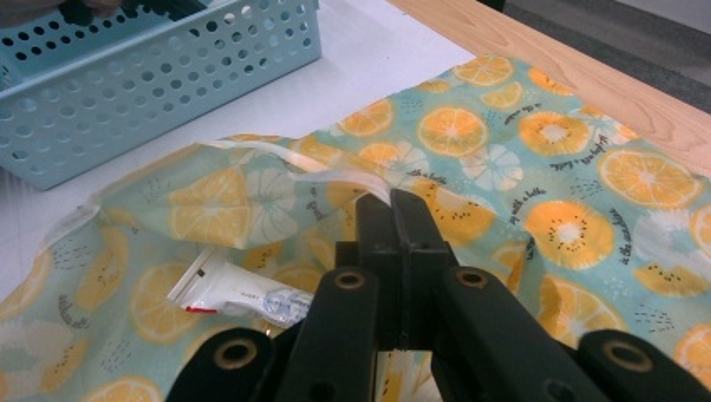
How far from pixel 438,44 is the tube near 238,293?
Approx. 11.5 in.
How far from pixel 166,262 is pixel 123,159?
Approx. 5.3 in.
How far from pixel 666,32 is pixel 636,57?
Approx. 5.9 in.
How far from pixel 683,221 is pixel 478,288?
Approx. 8.4 in.
